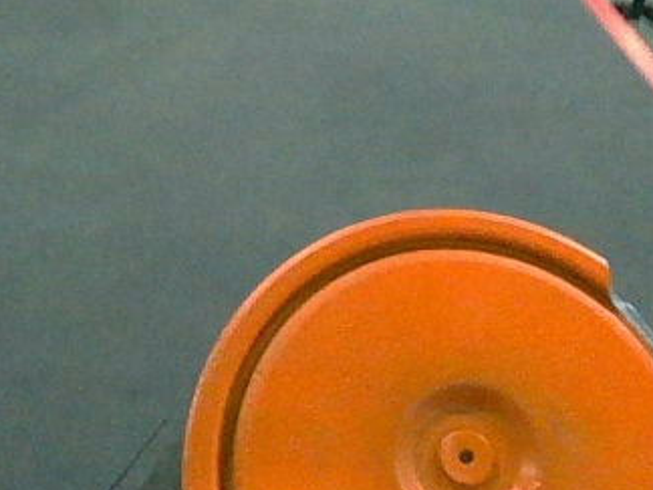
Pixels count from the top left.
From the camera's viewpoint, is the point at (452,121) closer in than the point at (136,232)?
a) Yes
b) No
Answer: b
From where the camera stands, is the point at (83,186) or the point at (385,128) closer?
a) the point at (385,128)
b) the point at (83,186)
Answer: b
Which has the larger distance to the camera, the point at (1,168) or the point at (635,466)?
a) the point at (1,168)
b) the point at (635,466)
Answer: a
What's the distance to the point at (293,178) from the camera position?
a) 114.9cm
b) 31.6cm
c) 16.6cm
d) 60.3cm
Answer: d
